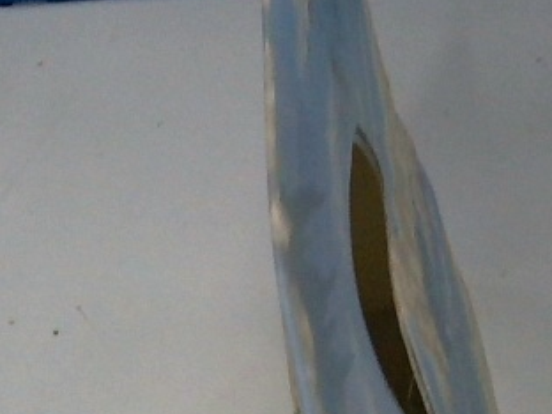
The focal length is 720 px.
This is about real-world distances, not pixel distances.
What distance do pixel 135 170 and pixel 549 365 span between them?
0.543 ft

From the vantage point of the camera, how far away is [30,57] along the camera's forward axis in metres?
0.33

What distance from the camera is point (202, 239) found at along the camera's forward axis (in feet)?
0.84

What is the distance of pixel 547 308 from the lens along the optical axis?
0.700 feet

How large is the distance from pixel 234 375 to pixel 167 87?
0.13 metres

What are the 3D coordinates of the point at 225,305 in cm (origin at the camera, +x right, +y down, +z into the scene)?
(-1.6, 3.3, 23.7)

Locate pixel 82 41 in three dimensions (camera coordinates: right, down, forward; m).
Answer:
(-0.084, -0.072, 0.329)

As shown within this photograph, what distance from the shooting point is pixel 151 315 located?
24.1cm

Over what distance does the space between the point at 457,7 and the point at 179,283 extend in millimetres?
154

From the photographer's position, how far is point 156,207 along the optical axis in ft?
0.88

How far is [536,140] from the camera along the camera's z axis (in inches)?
10.00

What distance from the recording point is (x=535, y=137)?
0.26 meters

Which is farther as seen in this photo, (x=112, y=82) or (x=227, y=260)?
(x=112, y=82)

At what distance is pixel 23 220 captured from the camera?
27.9cm

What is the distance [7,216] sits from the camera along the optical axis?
281 millimetres

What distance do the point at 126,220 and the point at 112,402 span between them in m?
0.07

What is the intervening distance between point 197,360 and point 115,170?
90 millimetres

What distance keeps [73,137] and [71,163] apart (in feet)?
0.04

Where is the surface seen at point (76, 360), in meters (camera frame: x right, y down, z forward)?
(-0.065, 0.051, 0.236)

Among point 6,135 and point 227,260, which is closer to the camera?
point 227,260
